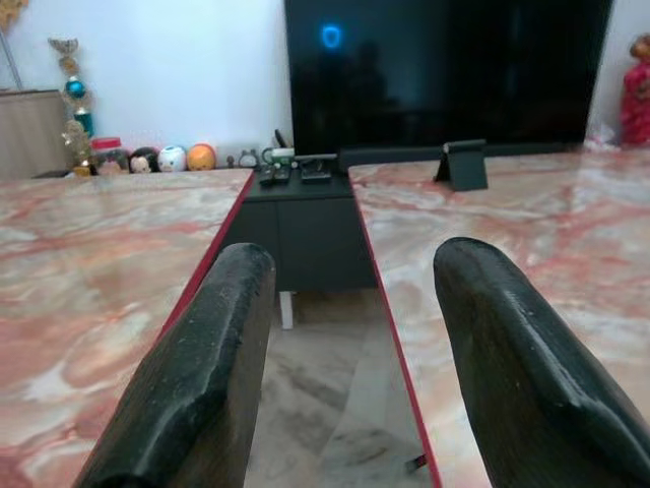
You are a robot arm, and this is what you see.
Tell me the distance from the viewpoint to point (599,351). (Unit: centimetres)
30.3
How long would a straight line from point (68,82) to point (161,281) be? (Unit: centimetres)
137.1
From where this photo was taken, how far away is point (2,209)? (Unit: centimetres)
72.0
